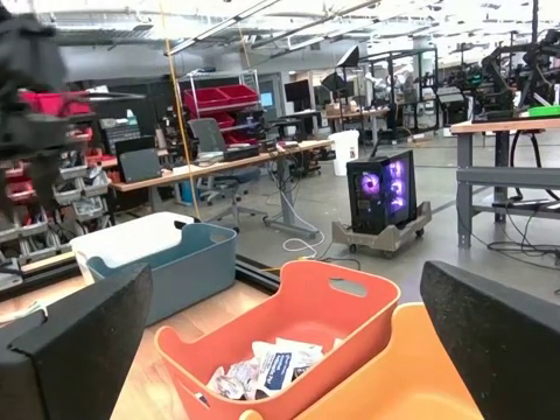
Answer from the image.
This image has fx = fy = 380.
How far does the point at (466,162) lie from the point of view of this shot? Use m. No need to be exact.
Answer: 2.20
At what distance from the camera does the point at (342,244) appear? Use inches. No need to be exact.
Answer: 109
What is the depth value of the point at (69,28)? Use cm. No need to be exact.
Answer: 407
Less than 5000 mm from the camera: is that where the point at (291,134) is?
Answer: Yep
